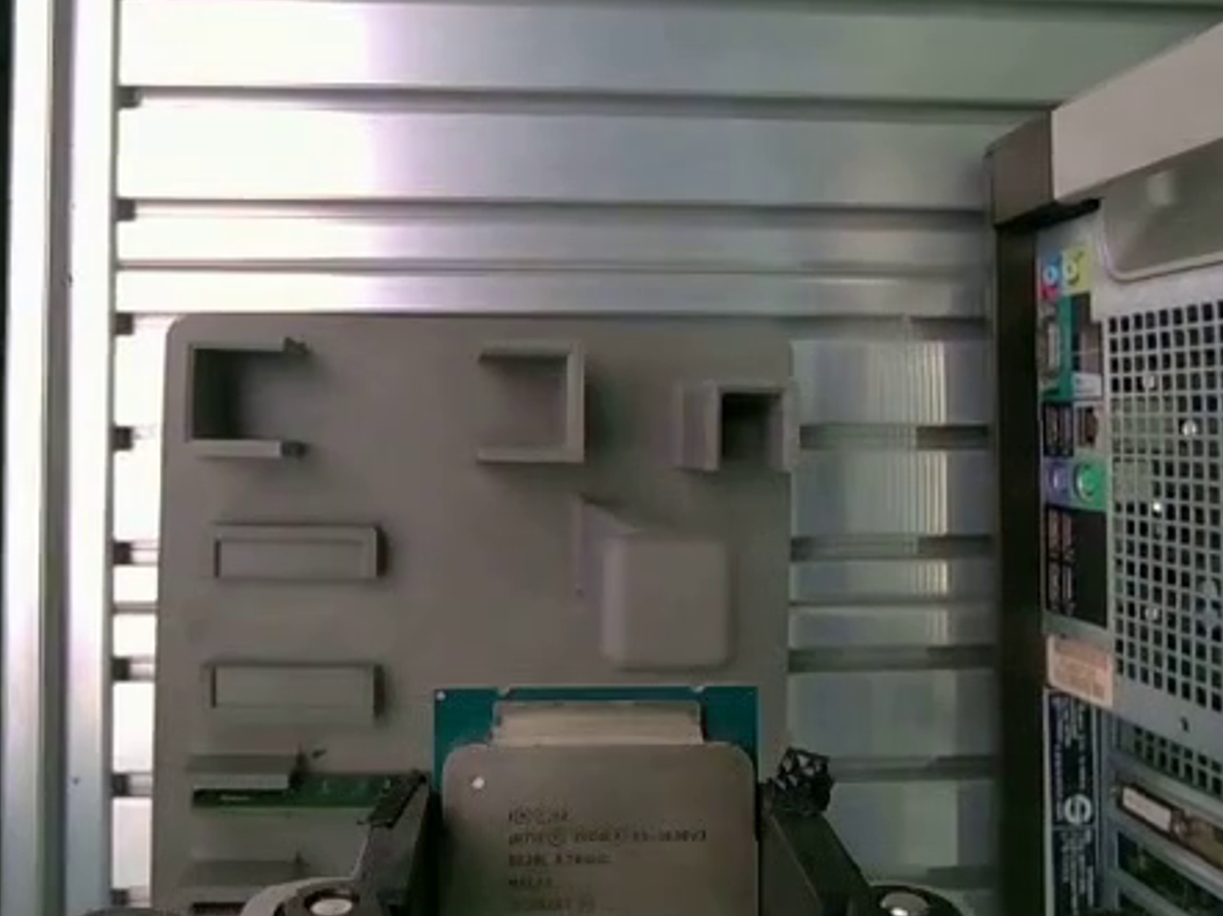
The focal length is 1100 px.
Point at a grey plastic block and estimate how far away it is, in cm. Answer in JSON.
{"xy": [283, 554], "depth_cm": 36.6}
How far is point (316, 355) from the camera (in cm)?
38.1
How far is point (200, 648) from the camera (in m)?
0.373
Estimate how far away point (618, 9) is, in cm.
39.5
